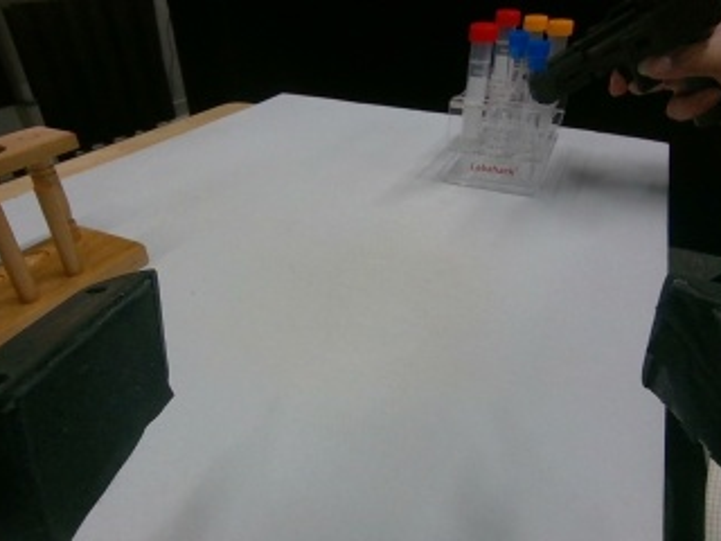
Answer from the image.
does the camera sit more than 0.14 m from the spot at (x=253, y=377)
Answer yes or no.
Yes.
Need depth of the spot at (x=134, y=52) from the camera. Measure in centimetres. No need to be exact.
234 cm.
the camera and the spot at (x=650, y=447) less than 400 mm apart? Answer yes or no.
Yes.
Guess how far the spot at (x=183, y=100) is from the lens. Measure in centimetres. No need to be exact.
267 cm.
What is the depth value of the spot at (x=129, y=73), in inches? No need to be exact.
92 in.
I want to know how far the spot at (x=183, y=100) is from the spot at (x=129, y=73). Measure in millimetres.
363 mm.
